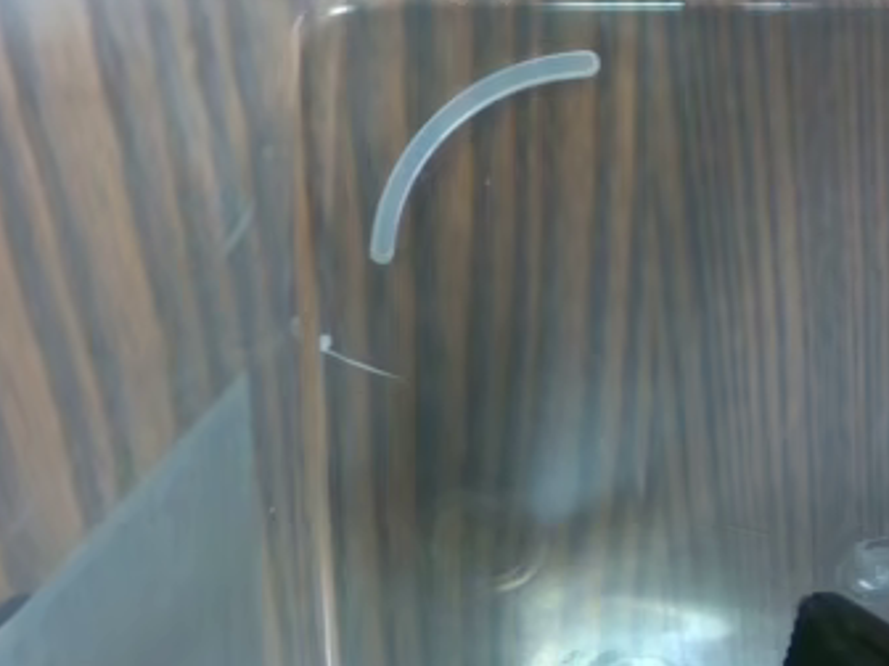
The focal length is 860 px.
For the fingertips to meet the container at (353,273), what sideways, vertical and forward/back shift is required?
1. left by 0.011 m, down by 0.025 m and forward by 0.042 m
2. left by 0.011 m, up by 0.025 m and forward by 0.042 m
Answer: 2.
